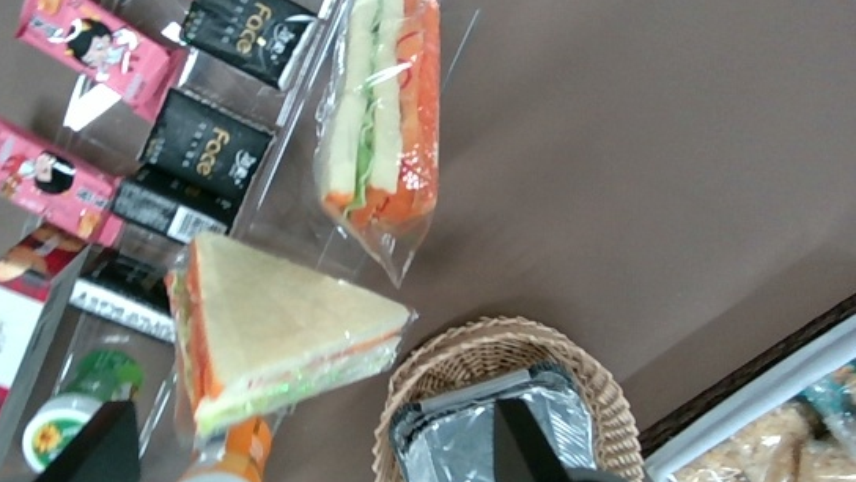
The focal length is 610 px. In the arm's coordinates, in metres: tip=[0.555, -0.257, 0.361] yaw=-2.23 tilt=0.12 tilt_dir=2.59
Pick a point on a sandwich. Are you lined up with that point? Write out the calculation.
Sandwich: pixel (277, 333)
Spot straight below the gripper: (343, 153)
Gap right in the image: about -0.032 m
Gap up in the image: about -0.054 m
Image right, in the arm's axes = (cos(yaw), sin(yaw)) = (cos(-2.23), sin(-2.23)) = (-0.612, -0.790)
Image up, in the arm's axes = (-sin(yaw), cos(yaw)) = (0.790, -0.612)
Move = gap right * image right + gap up * image up = -0.032 * (-0.612, -0.790) + (-0.054) * (0.790, -0.612) = (-0.023, 0.058) m
New position = tip + move = (0.555, -0.257) + (-0.023, 0.058) = (0.532, -0.199) m
Distance to move = sqrt((-0.023)^2 + 0.058^2) = 0.062 m
Lined up (within 0.02 m)? 0.062 >= 0.02, so no
